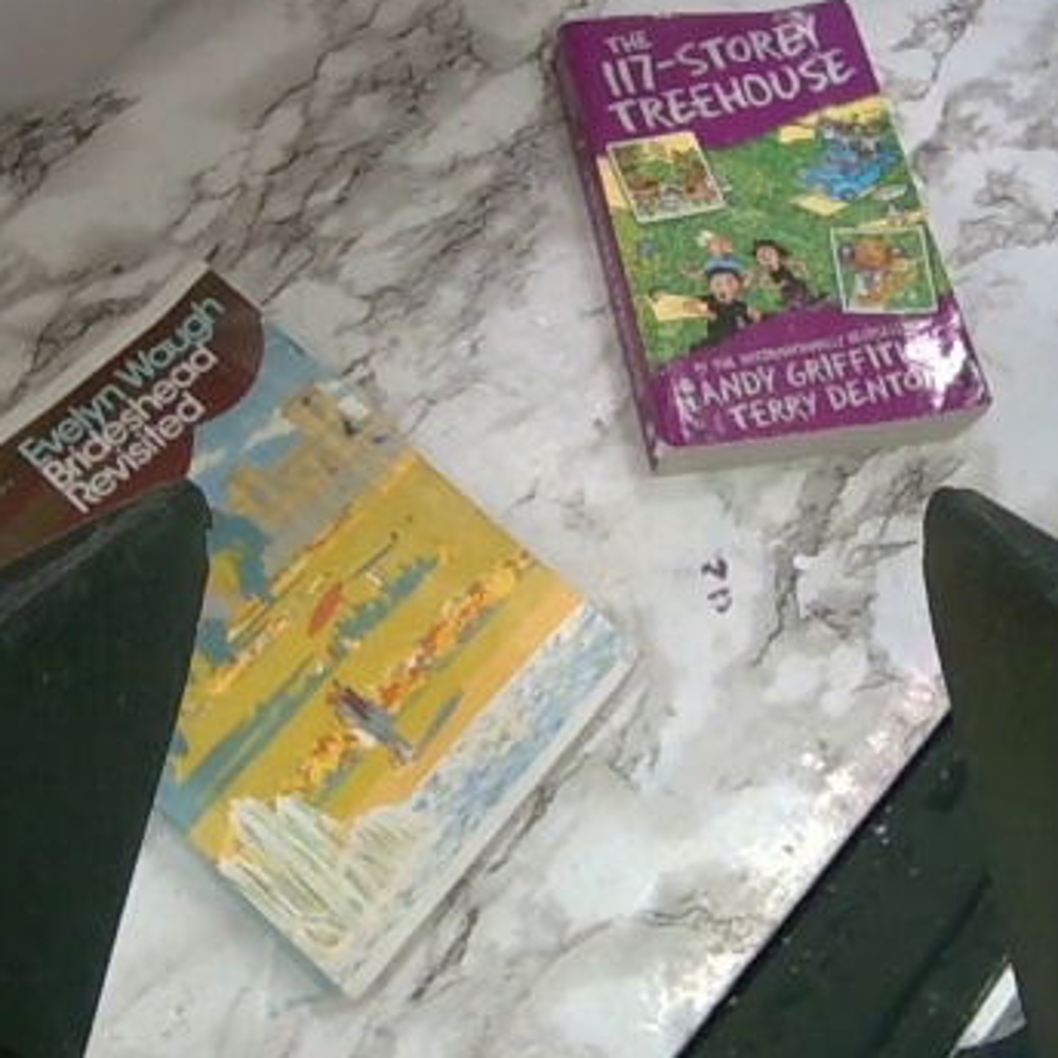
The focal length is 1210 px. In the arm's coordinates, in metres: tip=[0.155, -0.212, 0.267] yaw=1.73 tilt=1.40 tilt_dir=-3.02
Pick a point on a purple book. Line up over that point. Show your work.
Purple book: at (788, 318)
Where the gripper would land: (412, 823)
Error right in the image ≈ 0.126 m
Error up in the image ≈ 0.186 m
Image right, in the arm's axes = (cos(yaw), sin(yaw)) = (cos(1.73), sin(1.73)) = (-0.159, 0.987)
Image up, in the arm's axes = (-sin(yaw), cos(yaw)) = (-0.987, -0.159)
Move = error right × image right + error up × image up = 0.126 × (-0.159, 0.987) + 0.186 × (-0.987, -0.159) = (-0.204, 0.095) m
Goal = tip + move = (0.155, -0.212) + (-0.204, 0.095) = (-0.049, -0.117) m
Length of the move = √((-0.204)² + 0.095²) = 0.225 m
Lined up before the move (within 0.02 m)? 0.225 ≥ 0.02, so no
